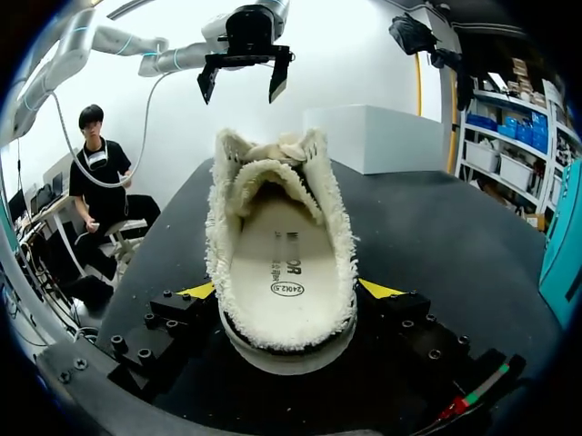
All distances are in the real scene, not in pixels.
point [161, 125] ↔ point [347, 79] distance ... 1.577 meters
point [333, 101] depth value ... 1.379 meters
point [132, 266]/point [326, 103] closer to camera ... point [132, 266]
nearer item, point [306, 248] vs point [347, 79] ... point [306, 248]
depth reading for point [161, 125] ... 1.126 meters
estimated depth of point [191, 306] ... 0.071 meters
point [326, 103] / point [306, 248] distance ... 1.607 meters
